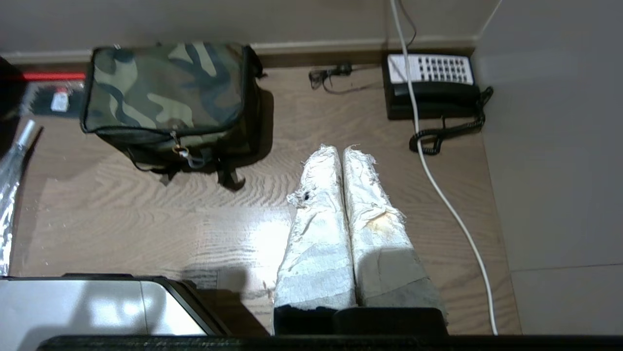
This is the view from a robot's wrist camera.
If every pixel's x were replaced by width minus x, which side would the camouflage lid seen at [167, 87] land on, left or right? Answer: right
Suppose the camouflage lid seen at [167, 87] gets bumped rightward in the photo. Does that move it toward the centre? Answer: yes
